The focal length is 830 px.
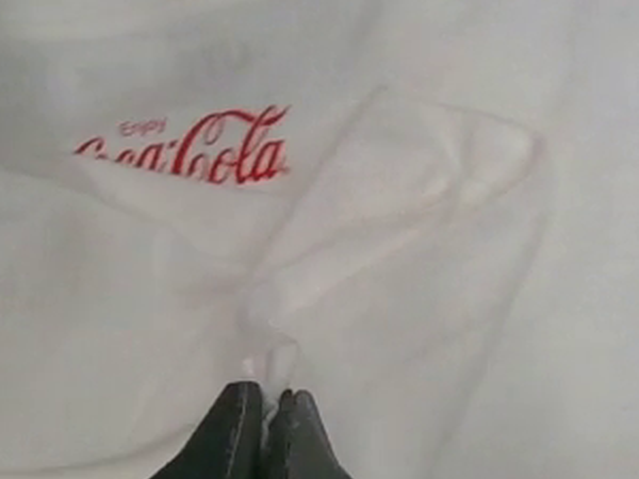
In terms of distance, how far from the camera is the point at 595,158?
22.2 centimetres

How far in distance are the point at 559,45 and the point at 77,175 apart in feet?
0.44

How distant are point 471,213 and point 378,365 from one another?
45 mm

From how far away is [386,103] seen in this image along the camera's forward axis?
0.22 meters

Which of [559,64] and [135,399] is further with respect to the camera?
[559,64]

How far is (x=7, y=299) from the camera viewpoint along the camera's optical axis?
20.4 centimetres

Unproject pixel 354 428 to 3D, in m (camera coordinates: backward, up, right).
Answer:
(-0.198, -0.045, 0.008)

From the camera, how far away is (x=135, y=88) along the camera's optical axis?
0.732ft

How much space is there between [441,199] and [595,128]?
49 mm

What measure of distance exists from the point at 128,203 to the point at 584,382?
0.408 feet

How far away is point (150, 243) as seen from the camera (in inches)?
8.15

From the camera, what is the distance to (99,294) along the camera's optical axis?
0.20 metres

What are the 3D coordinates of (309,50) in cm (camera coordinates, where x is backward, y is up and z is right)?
(-22.7, 5.1, -0.3)

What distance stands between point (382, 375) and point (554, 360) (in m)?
0.04

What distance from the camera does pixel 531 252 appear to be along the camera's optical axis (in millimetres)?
214

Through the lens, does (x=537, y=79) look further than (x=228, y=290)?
Yes

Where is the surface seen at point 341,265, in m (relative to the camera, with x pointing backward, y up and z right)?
(-0.204, -0.006, 0.005)

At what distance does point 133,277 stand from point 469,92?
10.2 centimetres

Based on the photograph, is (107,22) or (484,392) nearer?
(484,392)

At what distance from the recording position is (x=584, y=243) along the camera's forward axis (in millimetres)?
217

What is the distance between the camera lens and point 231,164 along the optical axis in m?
0.22
